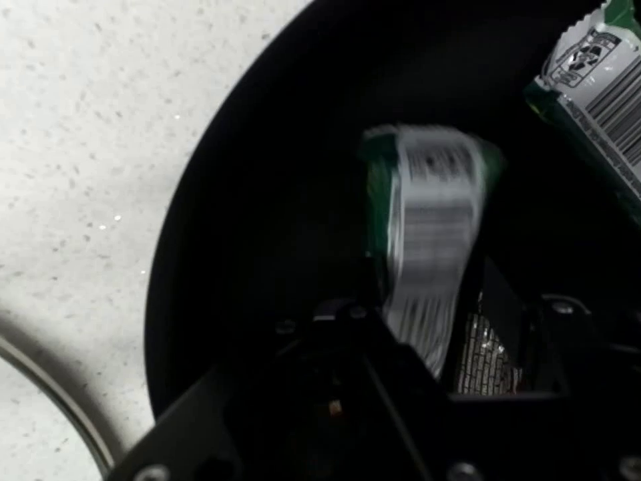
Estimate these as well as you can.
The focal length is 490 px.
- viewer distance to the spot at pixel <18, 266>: 19.6 centimeters
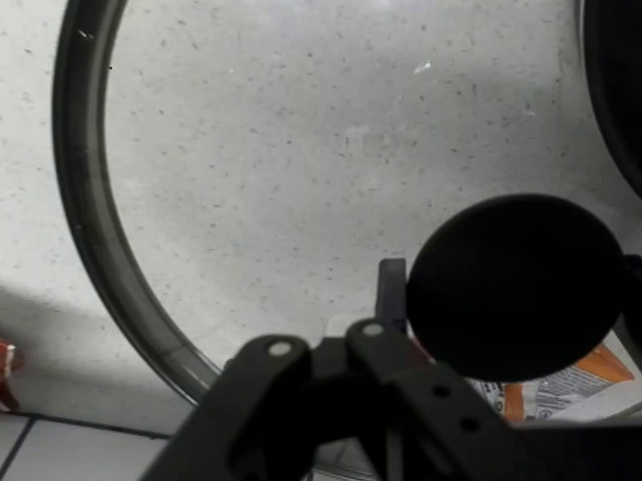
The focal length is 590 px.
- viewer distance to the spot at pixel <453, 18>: 26.8 centimeters
